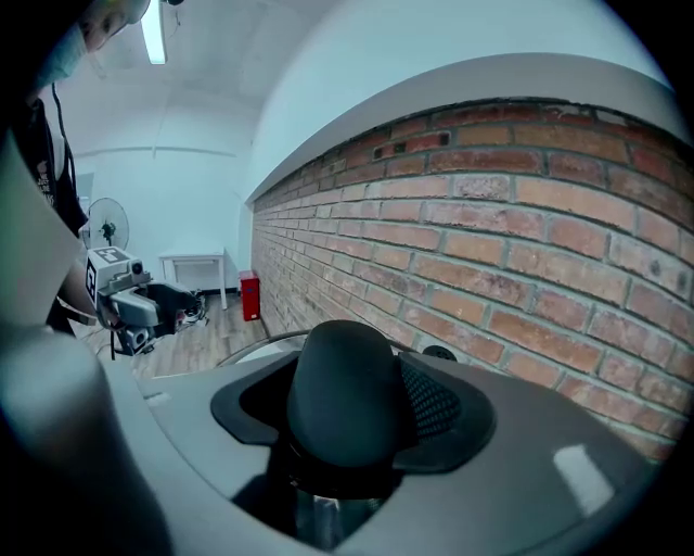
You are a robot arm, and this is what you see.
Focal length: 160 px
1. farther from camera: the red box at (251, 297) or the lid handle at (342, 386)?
The red box sits farther back.
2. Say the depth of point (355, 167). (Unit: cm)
48.4 cm.
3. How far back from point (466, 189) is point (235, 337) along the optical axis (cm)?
Point (235, 337) sits 119.9 cm further back.
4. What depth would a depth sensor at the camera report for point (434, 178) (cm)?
Somewhere near 29.9 cm.
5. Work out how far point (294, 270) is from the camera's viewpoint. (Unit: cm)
It's roughly 89.2 cm from the lens.
